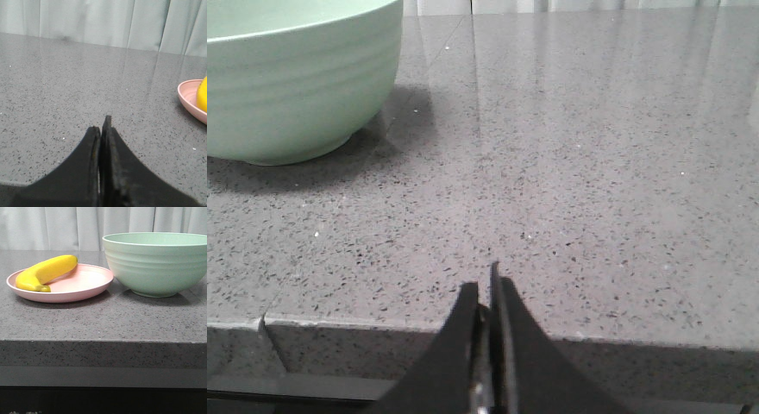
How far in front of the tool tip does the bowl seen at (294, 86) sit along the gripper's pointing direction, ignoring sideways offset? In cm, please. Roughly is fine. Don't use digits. Fourteen centimetres
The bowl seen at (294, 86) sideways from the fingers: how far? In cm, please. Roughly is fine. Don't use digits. Ten centimetres left
